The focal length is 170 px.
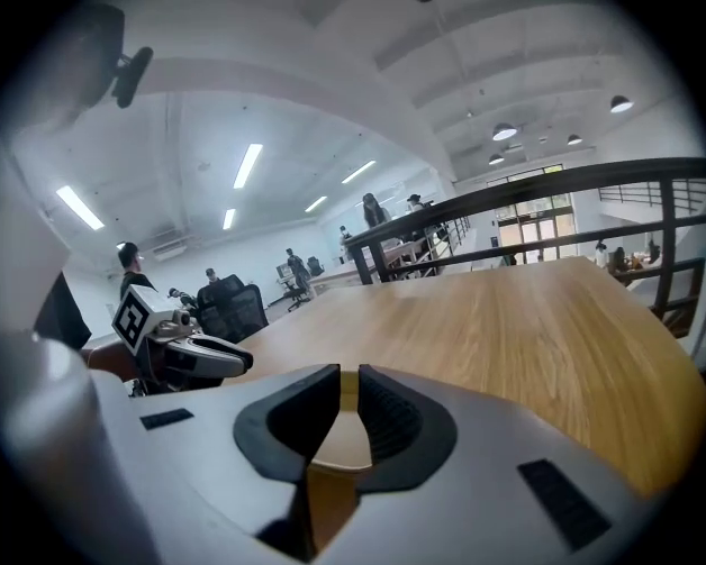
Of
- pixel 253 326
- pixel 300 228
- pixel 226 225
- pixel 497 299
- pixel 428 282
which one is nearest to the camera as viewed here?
pixel 497 299

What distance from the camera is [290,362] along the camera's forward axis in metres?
0.398

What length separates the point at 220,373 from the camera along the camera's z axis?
0.159 metres

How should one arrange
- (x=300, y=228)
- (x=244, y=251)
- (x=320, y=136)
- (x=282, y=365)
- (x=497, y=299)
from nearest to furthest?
(x=497, y=299) < (x=282, y=365) < (x=320, y=136) < (x=244, y=251) < (x=300, y=228)

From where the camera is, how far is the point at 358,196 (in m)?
5.732

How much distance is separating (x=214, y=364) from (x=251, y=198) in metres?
5.732

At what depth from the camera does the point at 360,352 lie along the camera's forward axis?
1.153 ft

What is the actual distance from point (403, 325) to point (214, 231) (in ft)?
20.349

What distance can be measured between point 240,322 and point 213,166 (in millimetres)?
3554

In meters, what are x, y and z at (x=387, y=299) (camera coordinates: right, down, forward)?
(0.119, 0.059, 0.582)

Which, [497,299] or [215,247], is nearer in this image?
[497,299]

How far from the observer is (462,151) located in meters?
4.225

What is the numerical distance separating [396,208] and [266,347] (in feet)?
18.784

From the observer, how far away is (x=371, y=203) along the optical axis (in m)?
2.381

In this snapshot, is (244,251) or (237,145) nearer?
(237,145)

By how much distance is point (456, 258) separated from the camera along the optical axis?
0.663 meters

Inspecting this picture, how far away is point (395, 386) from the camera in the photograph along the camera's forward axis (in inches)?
3.19

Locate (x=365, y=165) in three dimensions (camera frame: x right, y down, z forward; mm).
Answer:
(364, -3221, 4119)

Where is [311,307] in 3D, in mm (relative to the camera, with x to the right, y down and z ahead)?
(-207, 125, 837)

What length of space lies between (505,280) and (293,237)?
22.218 feet

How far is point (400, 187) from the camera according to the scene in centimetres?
485.4

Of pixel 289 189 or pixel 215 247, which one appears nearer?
pixel 215 247

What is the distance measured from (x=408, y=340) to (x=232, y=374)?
12.12 inches
